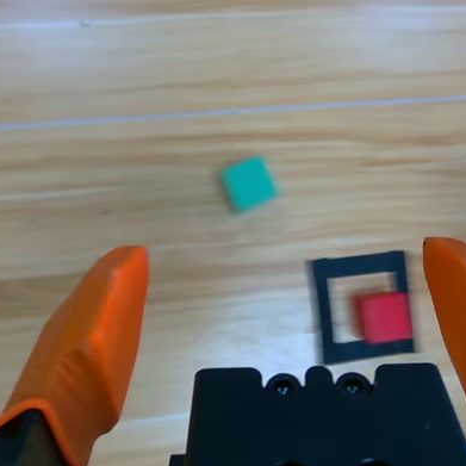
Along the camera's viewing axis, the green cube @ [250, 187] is 41.9 centimetres out.
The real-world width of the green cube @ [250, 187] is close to 4.1 centimetres.
